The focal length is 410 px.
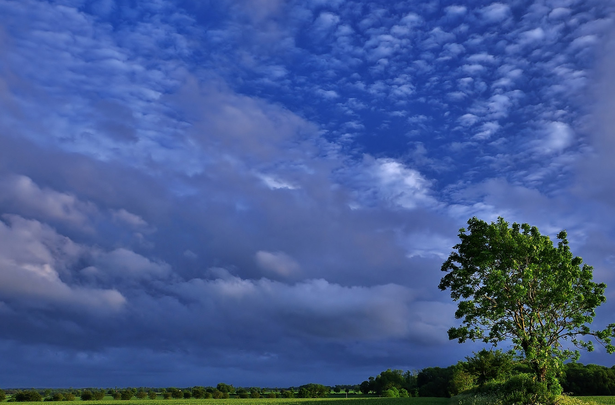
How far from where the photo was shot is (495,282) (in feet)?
86.5

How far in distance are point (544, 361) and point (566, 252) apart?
29.6 feet

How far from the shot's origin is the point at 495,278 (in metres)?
26.4

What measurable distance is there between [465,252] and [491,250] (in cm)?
233

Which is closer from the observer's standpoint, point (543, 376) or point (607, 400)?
point (543, 376)

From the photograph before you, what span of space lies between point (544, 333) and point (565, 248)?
7.06 meters

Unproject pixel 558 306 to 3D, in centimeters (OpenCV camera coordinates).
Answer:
(1866, 784, 2695)

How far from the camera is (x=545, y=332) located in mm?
26621

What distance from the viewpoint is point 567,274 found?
26686mm

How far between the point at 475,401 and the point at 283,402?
139 ft

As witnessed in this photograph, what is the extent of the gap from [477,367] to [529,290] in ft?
139

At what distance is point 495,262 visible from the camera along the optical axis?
1142 inches

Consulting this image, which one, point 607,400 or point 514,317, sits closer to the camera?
point 514,317

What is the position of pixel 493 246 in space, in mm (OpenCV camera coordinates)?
(14326, 3574, 28995)

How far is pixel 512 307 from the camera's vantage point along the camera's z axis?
27.1m

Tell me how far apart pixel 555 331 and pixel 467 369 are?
43.7 meters

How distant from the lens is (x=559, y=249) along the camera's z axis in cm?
2867

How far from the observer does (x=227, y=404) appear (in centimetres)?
5784

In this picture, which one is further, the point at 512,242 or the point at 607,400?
the point at 607,400

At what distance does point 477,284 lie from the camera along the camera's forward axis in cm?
2907

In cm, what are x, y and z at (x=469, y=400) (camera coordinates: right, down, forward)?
(1468, 1810, 3337)
